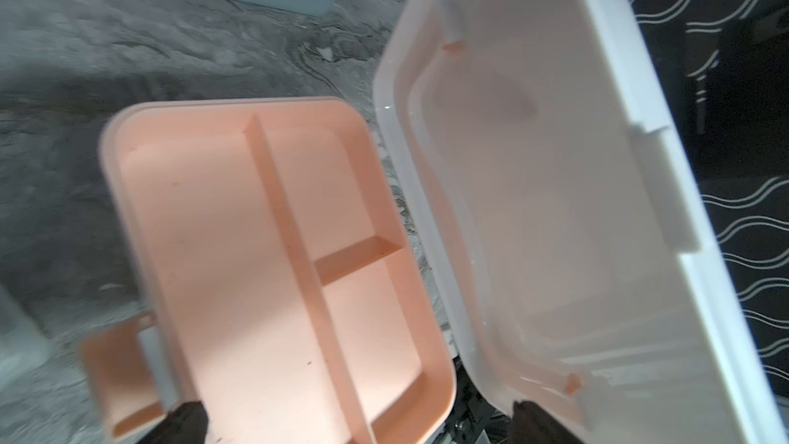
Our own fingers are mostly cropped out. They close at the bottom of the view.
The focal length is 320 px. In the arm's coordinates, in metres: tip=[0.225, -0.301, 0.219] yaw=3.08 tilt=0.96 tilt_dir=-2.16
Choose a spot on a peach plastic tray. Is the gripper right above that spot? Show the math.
Peach plastic tray: at (283, 283)
Going straight down, the gripper lands at: (250, 392)
Error right in the picture ~ 0.013 m
Error up in the picture ~ 0.057 m
Picture right, in the arm's axes = (cos(yaw), sin(yaw)) = (cos(3.08), sin(3.08)) = (-0.998, 0.062)
Picture up, in the arm's axes = (-sin(yaw), cos(yaw)) = (-0.062, -0.998)
Move = error right * picture right + error up * picture up = 0.013 * (-0.998, 0.062) + 0.057 * (-0.062, -0.998) = (-0.017, -0.056) m
Goal = tip + move = (0.225, -0.301) + (-0.017, -0.056) = (0.208, -0.357) m
Length of the move = sqrt((-0.017)**2 + (-0.056)**2) = 0.059 m
Lined up (within 0.02 m)? 0.059 >= 0.02, so no
